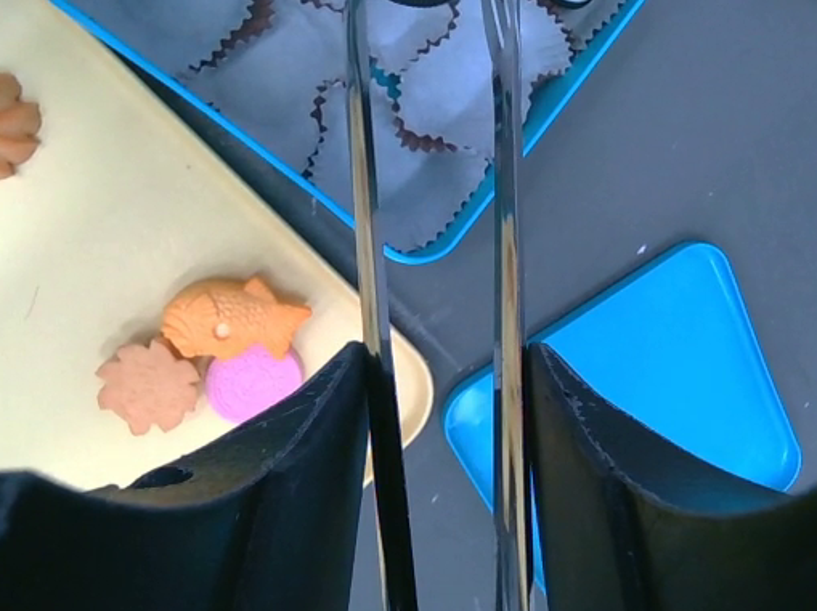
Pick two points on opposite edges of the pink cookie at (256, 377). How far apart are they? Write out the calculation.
Actual size ≈ 4.4 cm
Edges: (209, 401), (295, 358)
Size in pixels = √((295 - 209)² + (401 - 358)²) = 96 px
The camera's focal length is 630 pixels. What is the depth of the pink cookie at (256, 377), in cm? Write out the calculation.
Distance from the camera = focal length · actual size / size in pixels = 630 · 4.4 / 96 = 28.9 cm
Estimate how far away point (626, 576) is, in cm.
6.1
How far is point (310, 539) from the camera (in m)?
0.082
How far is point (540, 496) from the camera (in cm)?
11.9
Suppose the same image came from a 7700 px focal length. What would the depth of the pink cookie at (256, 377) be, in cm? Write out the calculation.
Distance from the camera = focal length · actual size / size in pixels = 7700 · 4.4 / 96 = 352.9 cm
